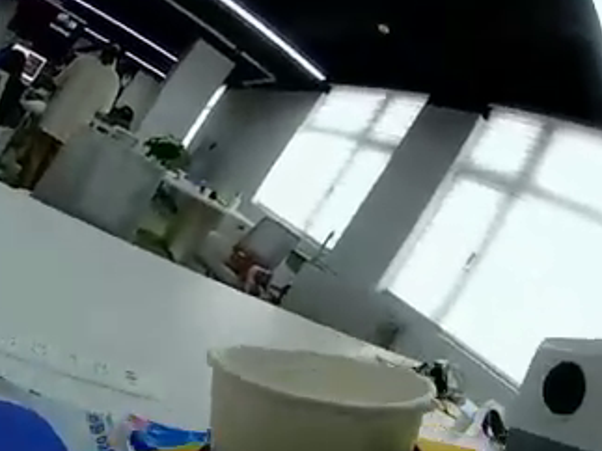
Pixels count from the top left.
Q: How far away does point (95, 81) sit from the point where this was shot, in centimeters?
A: 222.0 centimeters
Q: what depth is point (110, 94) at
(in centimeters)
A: 235.5 centimeters
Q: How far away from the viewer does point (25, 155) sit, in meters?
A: 2.220 meters
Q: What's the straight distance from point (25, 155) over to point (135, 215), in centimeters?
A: 151.0 centimeters
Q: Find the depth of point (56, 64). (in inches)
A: 101.3 inches
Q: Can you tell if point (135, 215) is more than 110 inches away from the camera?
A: no
